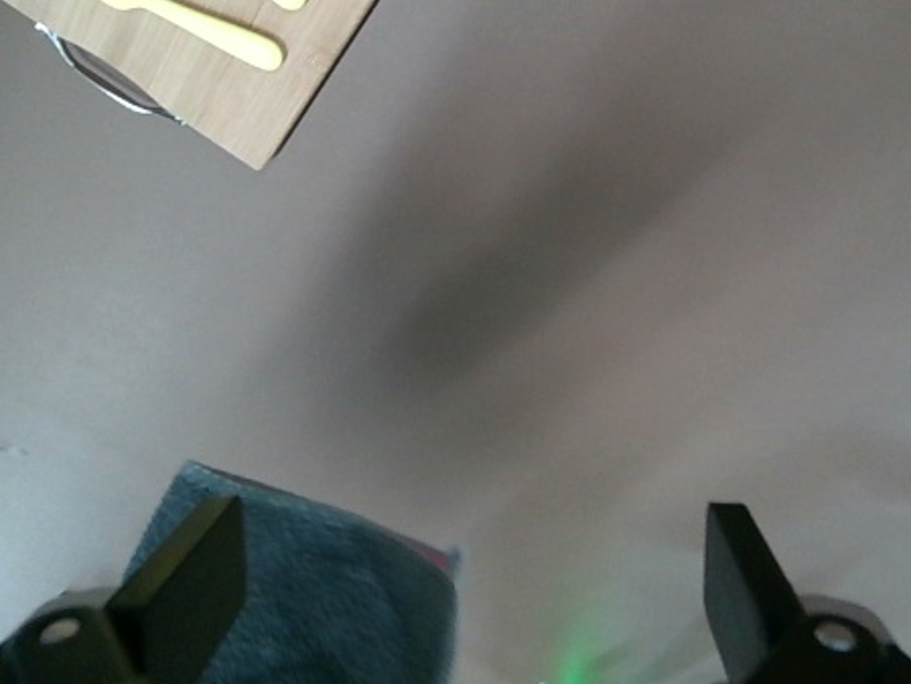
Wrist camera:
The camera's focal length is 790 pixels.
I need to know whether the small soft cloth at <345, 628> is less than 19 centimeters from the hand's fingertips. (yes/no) Yes.
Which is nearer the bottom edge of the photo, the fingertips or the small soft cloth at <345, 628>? The small soft cloth at <345, 628>.
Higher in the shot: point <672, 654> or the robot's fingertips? The robot's fingertips.
